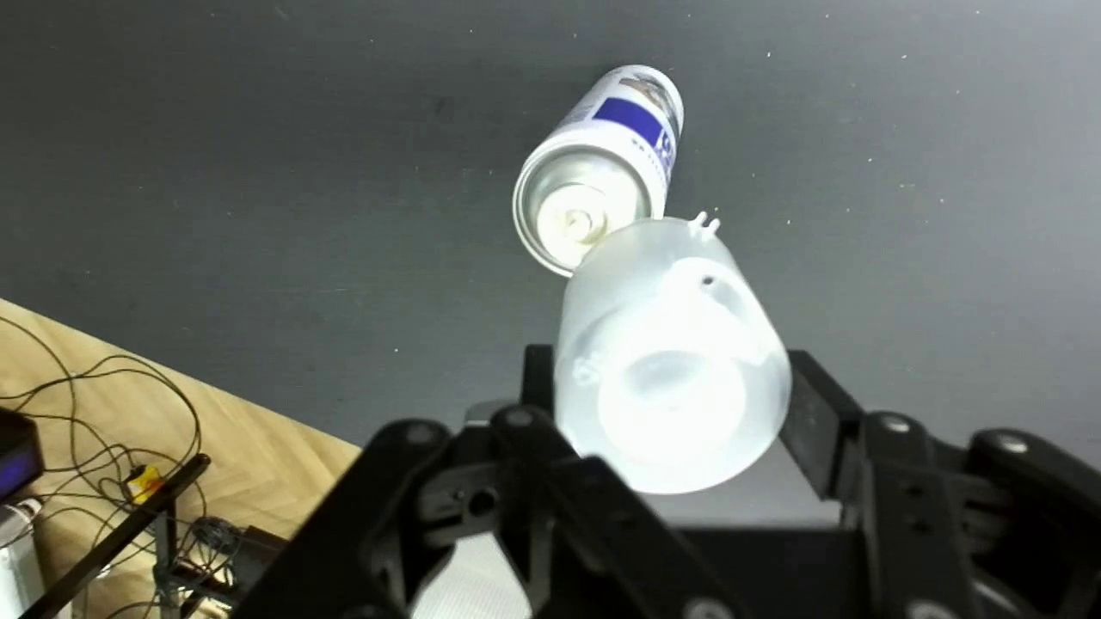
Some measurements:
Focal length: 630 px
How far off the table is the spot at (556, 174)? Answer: approx. 17.9 cm
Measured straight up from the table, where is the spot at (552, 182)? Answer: approx. 18.2 cm
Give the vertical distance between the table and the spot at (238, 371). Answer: approx. 0.0 cm
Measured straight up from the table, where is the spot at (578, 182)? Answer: approx. 18.3 cm
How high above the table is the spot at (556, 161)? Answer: approx. 17.4 cm
